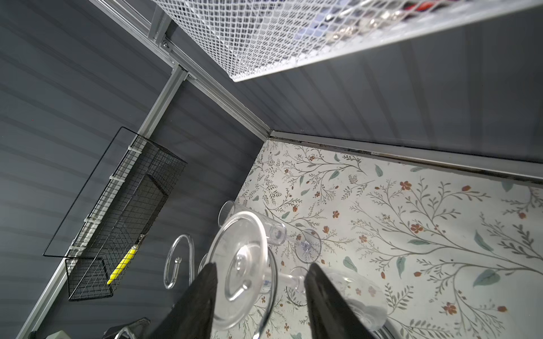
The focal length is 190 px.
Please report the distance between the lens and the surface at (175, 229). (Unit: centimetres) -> About 68.9 cm
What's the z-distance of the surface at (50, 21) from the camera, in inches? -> About 17.1 in
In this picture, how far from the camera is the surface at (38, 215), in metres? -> About 0.483 m
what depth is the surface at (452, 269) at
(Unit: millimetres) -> About 281 mm
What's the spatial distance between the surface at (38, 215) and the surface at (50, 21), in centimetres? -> About 44.2 cm
